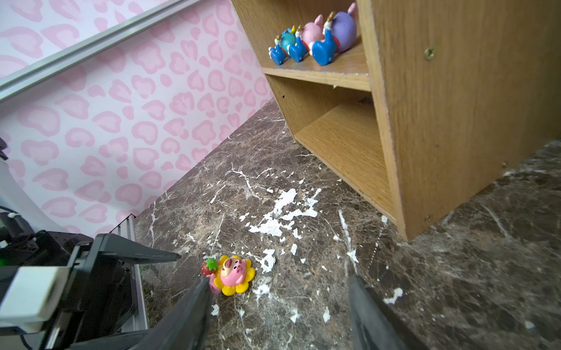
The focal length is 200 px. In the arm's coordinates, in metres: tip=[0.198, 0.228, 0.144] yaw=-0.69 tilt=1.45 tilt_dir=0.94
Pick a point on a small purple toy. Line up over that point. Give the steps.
Small purple toy: at (339, 27)
Spot straight below the gripper: below the image
Error right in the image ≈ 0.089 m
Error up in the image ≈ 0.156 m
Image right, in the arm's axes = (cos(yaw), sin(yaw)) = (cos(-0.69), sin(-0.69)) = (0.771, -0.637)
Image up, in the arm's axes = (-sin(yaw), cos(yaw)) = (0.637, 0.771)
Move = error right × image right + error up × image up = 0.089 × (0.771, -0.637) + 0.156 × (0.637, 0.771) = (0.168, 0.064) m
New position = tip + move = (0.198, 0.228) + (0.168, 0.064) = (0.366, 0.292) m
Distance to move = √(0.168² + 0.064²) = 0.180 m
Lined up already (within 0.02 m)? 0.180 ≥ 0.02, so no
